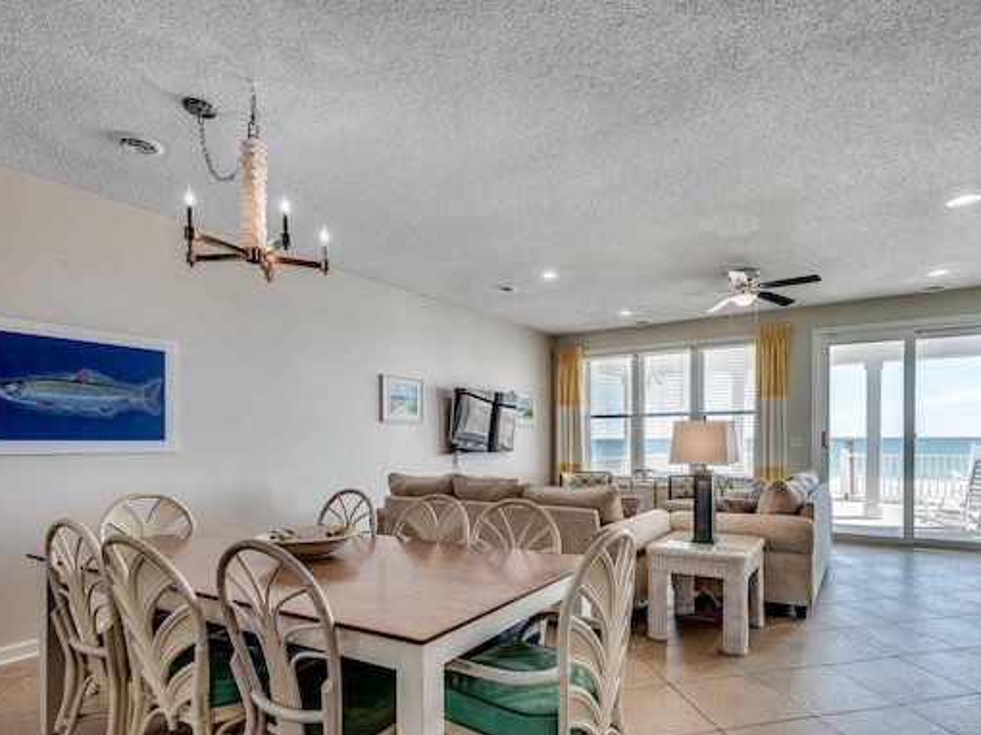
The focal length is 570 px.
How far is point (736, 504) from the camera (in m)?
4.250
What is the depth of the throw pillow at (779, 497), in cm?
400.0
